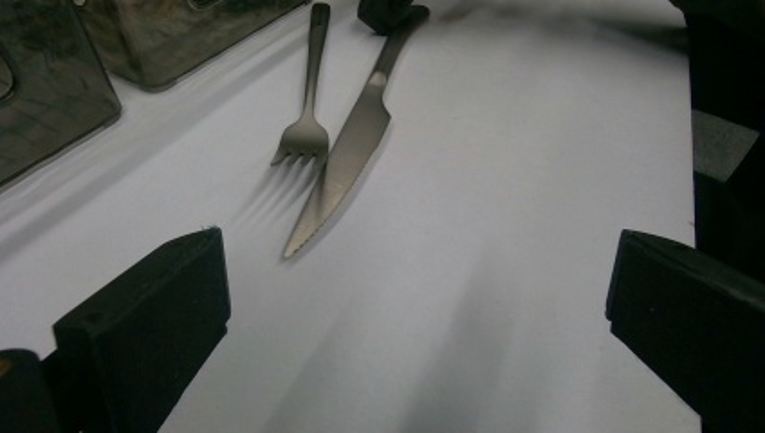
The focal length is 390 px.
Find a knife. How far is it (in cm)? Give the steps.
Pixel: (365, 127)
Edge pixels: (345, 126), (377, 143)
Span in pixels = √((377 - 345)² + (143 - 126)²) = 36 px
Physical span ≈ 1.8 cm
Depth = focal length · physical span / span in pixels = 390 · 1.8 / 36 = 19.5 cm
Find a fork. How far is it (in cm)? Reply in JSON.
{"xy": [304, 143], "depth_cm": 18.9}
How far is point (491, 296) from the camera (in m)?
0.152
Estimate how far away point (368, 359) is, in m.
0.132
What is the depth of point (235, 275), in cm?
14.5
